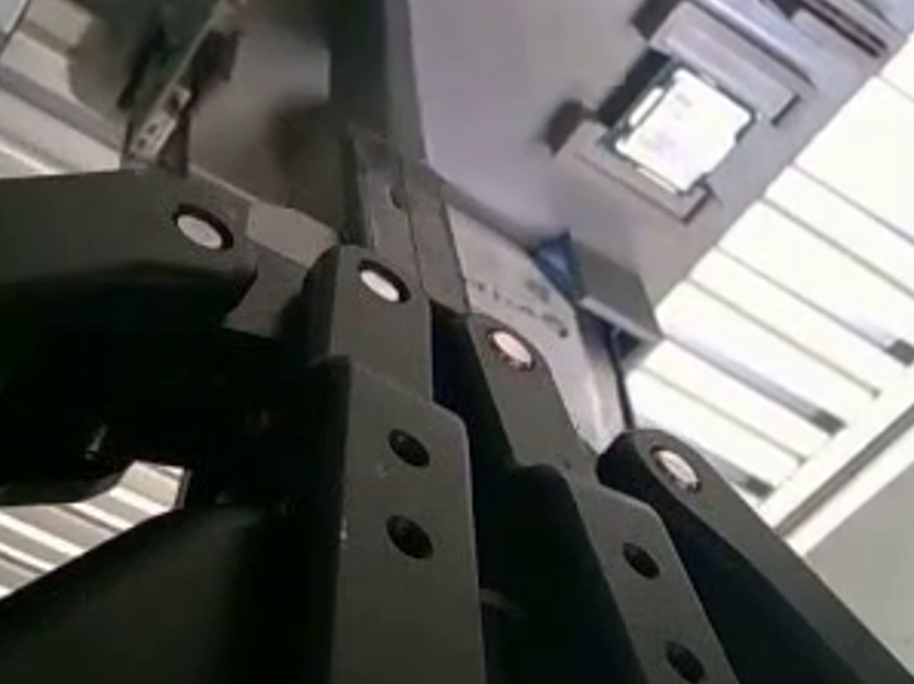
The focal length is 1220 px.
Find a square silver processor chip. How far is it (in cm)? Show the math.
Position in the image: (682, 127)
Edges: (647, 176), (715, 86)
Apparent size = √((715 − 647)² + (176 − 86)²) = 113 px
True size ≈ 3.6 cm
Distance from the camera = focal length × true size / apparent size = 1220 × 3.6 / 113 = 38.9 cm
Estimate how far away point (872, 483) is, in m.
0.478
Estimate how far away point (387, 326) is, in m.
0.111
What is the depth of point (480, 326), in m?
0.125
